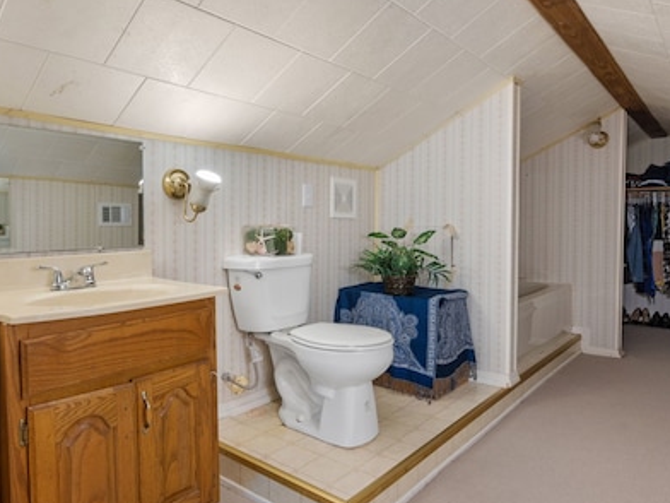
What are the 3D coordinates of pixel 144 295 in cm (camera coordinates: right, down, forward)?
(-68, 16, 176)

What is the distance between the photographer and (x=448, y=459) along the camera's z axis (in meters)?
2.41

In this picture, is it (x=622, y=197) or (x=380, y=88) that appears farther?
(x=622, y=197)

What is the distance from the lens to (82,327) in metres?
1.36

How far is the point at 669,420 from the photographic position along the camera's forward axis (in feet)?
9.97

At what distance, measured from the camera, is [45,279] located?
178 centimetres

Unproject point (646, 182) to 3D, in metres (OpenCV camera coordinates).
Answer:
(2.88, -0.65, 5.09)

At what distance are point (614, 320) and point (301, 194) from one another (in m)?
3.01

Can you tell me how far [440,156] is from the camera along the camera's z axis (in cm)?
337

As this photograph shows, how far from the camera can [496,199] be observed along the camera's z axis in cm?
317

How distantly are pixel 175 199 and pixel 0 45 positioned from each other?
0.97 meters

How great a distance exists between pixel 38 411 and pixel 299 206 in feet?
6.23

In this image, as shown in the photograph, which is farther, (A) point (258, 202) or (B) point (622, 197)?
(B) point (622, 197)

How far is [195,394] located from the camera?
1.68m

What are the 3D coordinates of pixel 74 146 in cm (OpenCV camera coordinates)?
(-103, -41, 189)

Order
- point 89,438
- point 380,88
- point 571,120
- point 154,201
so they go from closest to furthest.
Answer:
1. point 89,438
2. point 154,201
3. point 380,88
4. point 571,120

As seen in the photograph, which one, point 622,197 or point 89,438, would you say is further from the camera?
point 622,197

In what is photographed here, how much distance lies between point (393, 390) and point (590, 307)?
2393mm

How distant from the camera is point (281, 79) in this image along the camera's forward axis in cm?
214

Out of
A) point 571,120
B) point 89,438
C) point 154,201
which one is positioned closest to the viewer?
point 89,438

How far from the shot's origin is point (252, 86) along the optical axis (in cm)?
210

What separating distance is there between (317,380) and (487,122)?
6.20 feet

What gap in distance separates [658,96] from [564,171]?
108 cm
